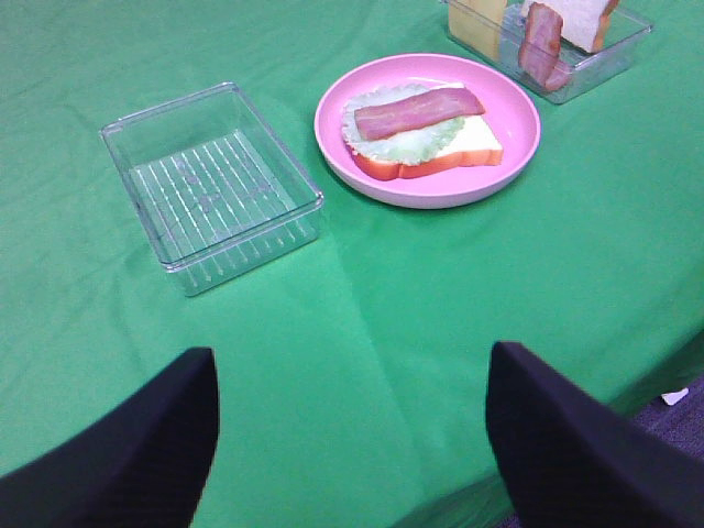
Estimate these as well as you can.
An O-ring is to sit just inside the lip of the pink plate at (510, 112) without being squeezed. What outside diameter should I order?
19.3 centimeters
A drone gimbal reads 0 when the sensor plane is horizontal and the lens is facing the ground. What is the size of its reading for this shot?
37°
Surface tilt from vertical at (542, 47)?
5°
